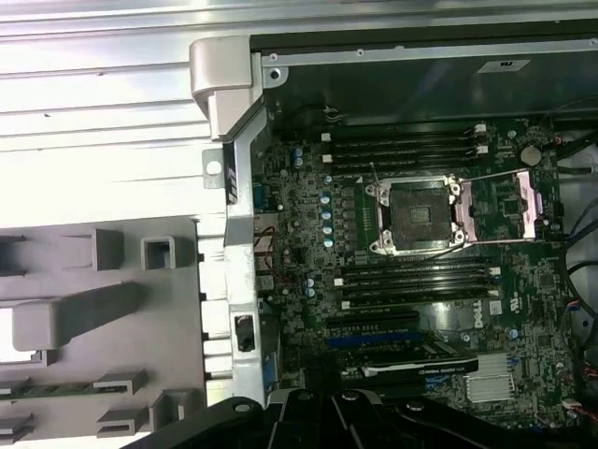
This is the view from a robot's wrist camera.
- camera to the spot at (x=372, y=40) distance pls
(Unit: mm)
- 212 millimetres
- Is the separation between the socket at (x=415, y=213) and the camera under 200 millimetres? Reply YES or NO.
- NO
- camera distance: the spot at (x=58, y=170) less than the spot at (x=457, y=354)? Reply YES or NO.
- NO
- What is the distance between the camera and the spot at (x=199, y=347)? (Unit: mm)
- 365 millimetres
